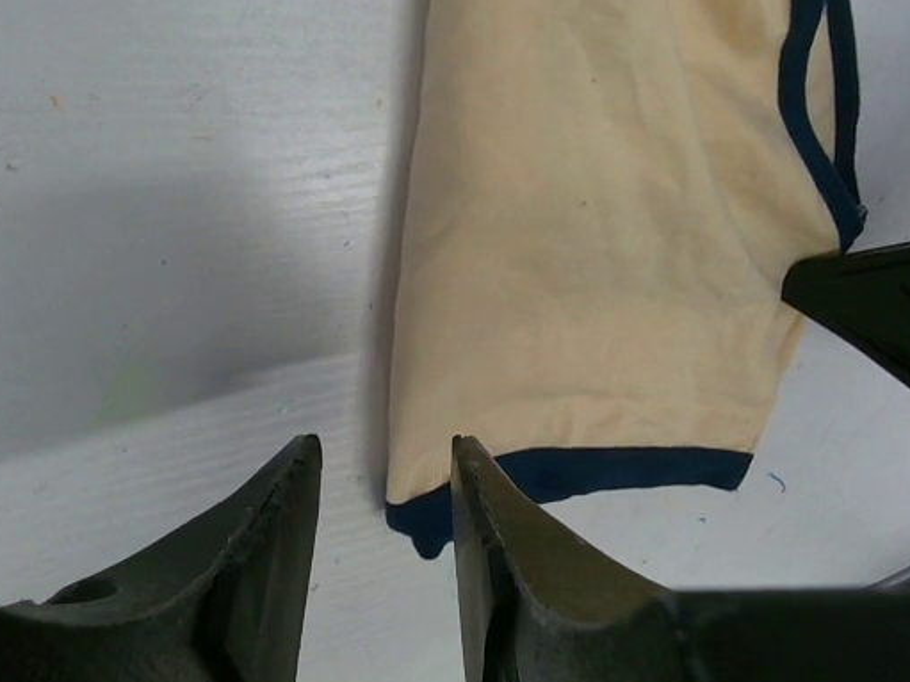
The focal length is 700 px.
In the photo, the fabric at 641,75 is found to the right of the gripper.
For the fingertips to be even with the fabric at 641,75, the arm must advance 7.6 centimeters.
